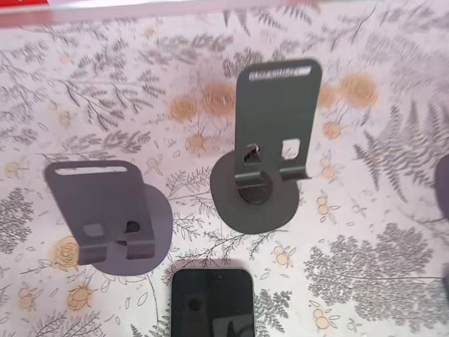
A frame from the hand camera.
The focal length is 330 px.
[request] Which side of centre, left or right, is the only one the tilted stand seen at (106, 217) is present in?
[reply] left
[request] For someone facing the lens head-on, which arm, left or right, would have to reach across their body to touch the tilted stand seen at (106, 217)?
[reply] left
